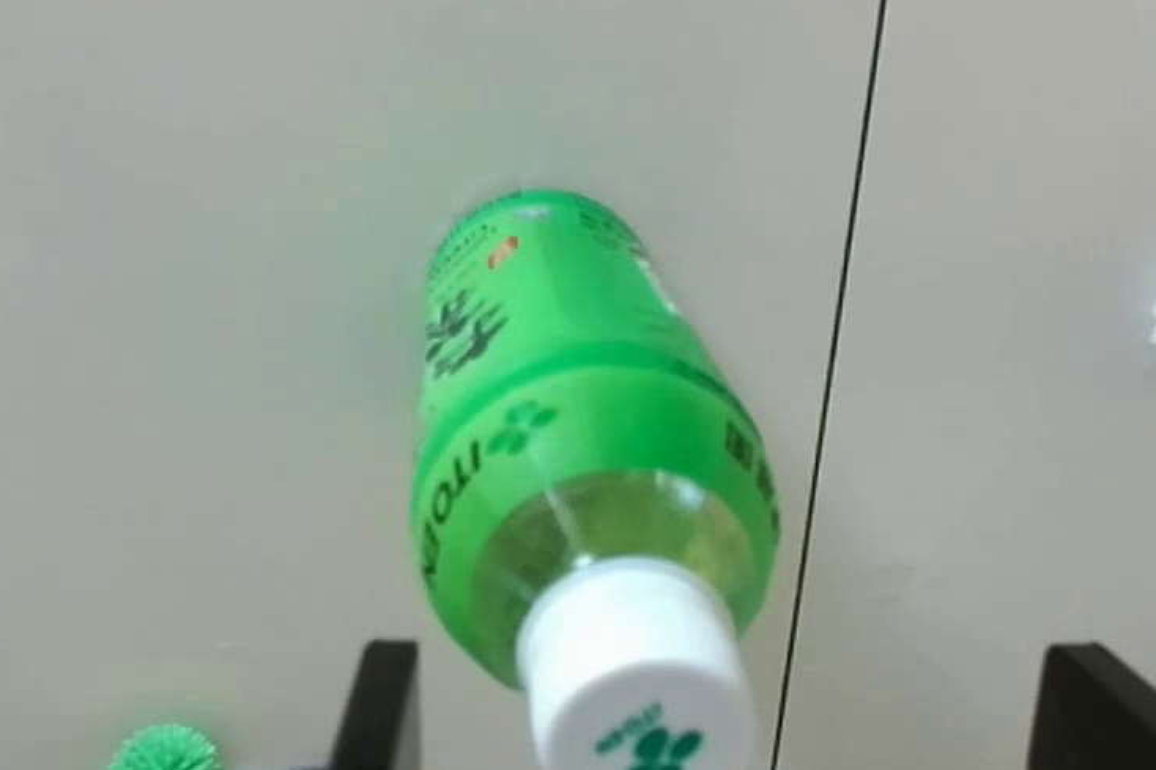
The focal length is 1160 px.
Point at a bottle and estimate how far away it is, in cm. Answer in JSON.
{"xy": [594, 514], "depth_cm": 17.0}
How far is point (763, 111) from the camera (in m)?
0.314
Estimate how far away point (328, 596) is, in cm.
37.8
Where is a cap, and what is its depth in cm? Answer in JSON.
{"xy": [635, 687], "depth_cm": 14.6}
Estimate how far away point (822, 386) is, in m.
0.351
